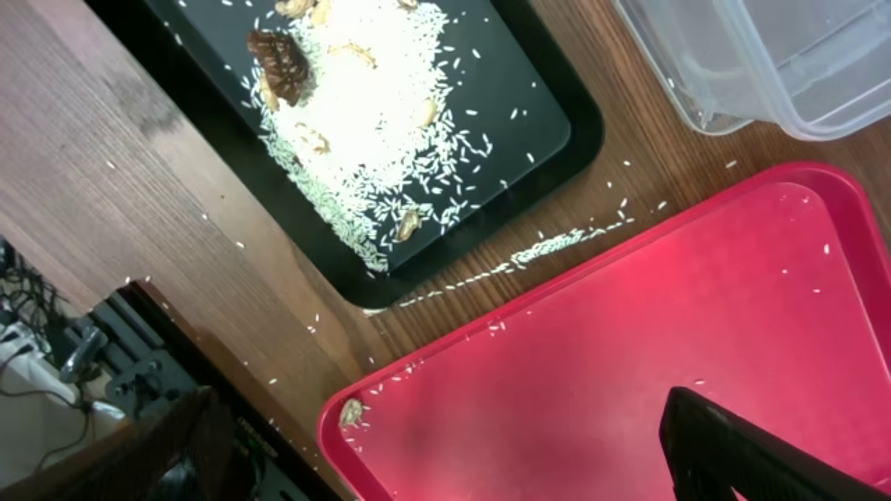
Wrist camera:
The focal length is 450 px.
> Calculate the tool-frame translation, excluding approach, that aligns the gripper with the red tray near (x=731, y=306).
right: 20.0 cm, down: 10.0 cm
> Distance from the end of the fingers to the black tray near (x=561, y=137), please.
22.9 cm
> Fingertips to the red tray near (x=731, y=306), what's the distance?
29.6 cm
